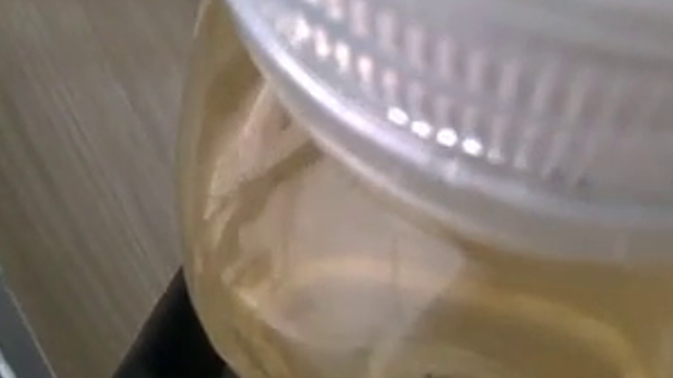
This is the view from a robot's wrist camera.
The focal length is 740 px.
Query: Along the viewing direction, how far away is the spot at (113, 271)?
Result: I'd estimate 35.4cm.
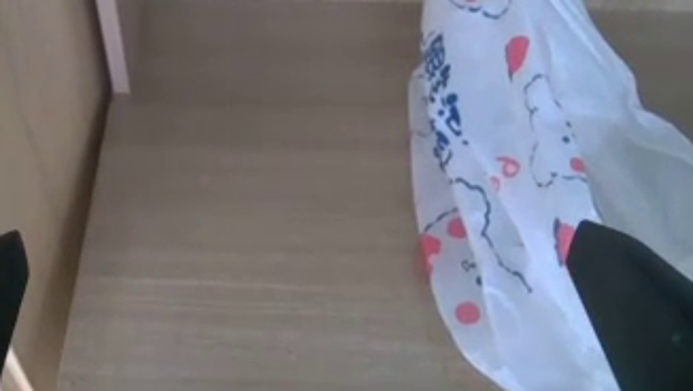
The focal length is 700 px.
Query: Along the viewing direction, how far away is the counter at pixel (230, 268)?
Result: I'd estimate 52.4cm.
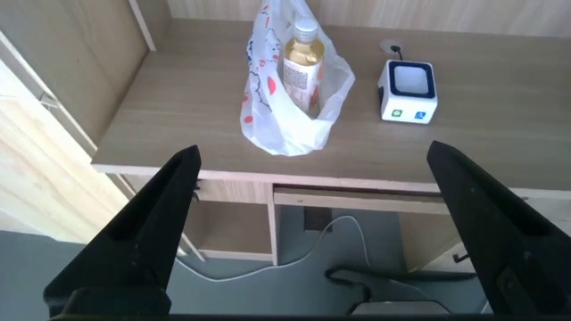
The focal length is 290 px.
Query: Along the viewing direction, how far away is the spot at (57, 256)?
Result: I'd estimate 114.7cm.
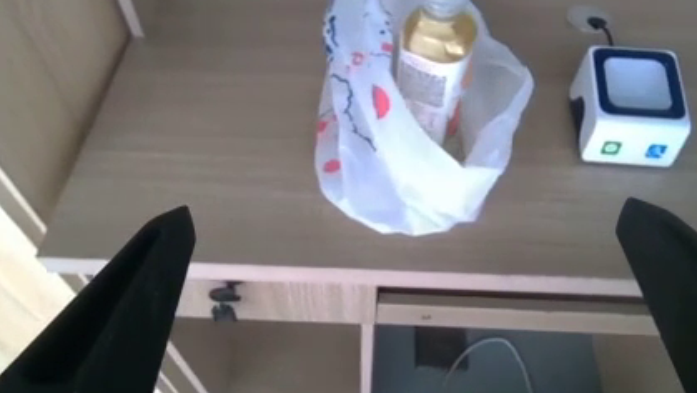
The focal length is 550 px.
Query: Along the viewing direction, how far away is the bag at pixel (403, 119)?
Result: I'd estimate 46.1cm.
